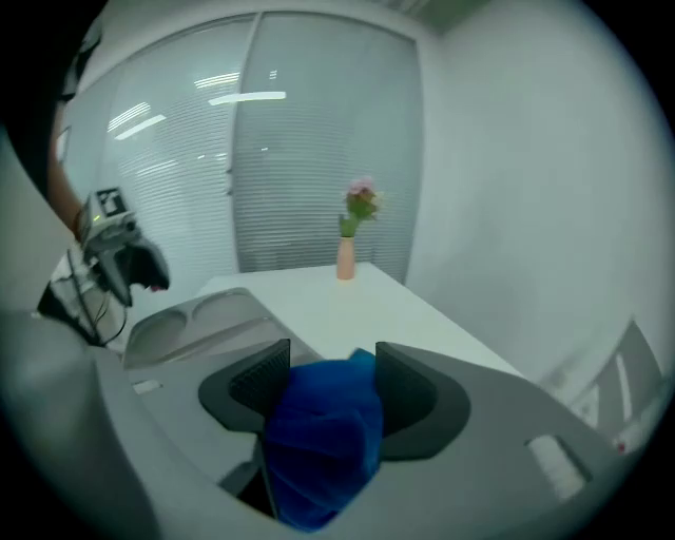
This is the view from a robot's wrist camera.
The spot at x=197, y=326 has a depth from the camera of 14.1 centimetres.
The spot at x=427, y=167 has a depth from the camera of 83.9 centimetres.
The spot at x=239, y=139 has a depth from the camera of 59.0 centimetres.
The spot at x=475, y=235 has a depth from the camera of 68.7 centimetres.
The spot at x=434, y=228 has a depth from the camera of 93.0 centimetres.
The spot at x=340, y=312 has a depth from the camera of 32.2 centimetres.
